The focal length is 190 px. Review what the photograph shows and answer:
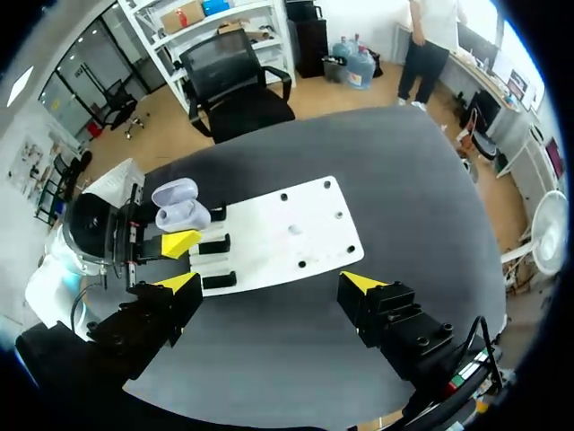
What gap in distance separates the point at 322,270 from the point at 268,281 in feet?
0.283

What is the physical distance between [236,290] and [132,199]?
21.2cm

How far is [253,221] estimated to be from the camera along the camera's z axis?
33.3cm

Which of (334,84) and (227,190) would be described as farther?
(334,84)

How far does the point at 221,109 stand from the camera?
106.3 cm

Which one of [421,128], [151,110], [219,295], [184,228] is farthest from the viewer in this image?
[151,110]

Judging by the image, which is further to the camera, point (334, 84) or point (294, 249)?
point (334, 84)

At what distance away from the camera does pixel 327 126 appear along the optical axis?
40.3 centimetres

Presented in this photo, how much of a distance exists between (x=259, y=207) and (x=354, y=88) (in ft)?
6.254

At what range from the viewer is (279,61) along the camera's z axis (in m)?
1.471

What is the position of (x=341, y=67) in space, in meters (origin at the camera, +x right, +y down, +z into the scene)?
(0.637, -1.394, 1.409)

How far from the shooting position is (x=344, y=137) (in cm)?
38.0

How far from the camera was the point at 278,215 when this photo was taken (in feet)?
1.077

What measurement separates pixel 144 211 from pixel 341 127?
0.415m

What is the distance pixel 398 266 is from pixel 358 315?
9.63 inches

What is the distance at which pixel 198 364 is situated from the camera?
0.243 metres

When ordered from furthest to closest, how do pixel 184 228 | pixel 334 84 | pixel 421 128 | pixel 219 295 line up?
pixel 334 84, pixel 421 128, pixel 219 295, pixel 184 228

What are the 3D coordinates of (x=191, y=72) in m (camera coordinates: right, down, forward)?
(-0.512, -0.825, 0.839)

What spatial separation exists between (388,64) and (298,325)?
3109 millimetres

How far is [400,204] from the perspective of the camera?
0.299 m

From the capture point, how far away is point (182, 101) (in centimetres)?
154.9

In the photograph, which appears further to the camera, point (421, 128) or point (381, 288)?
point (421, 128)

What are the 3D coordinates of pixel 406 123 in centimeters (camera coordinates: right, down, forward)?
(33.8, -22.3, 37.1)
